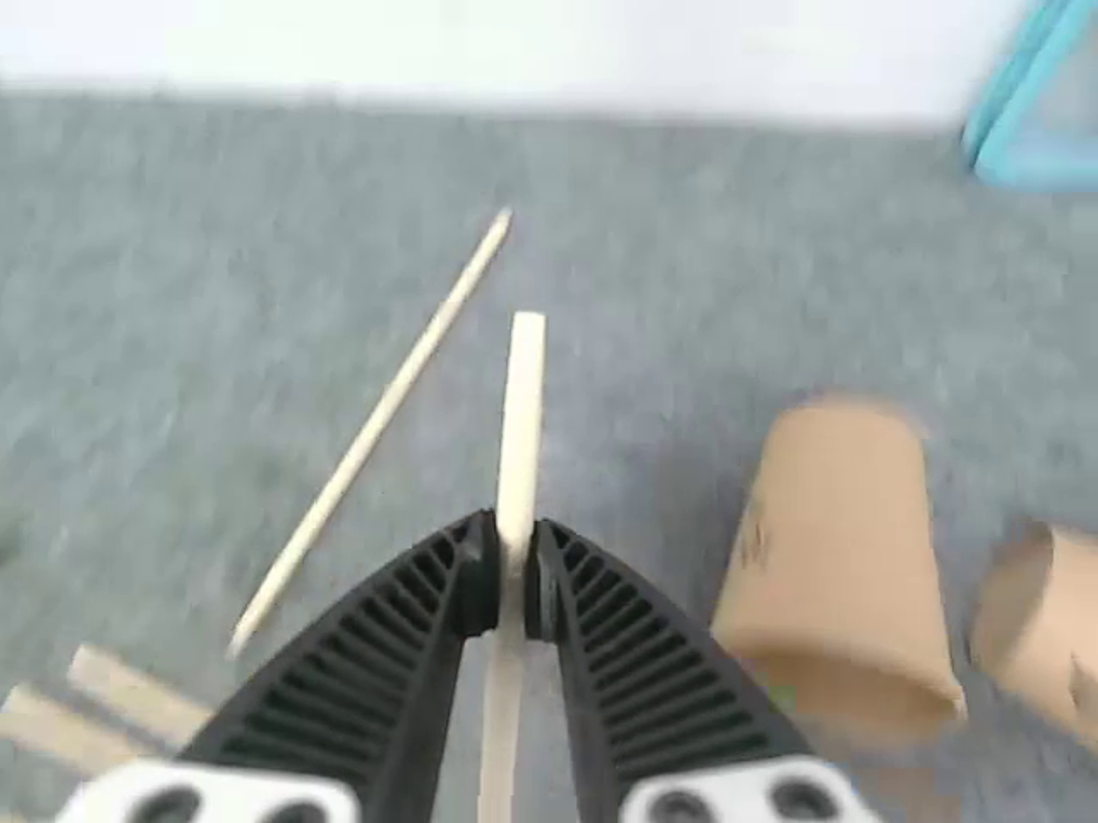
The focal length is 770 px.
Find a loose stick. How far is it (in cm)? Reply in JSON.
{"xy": [376, 429], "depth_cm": 29.6}
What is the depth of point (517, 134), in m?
0.378
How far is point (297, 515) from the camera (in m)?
0.278
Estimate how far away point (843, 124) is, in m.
0.399
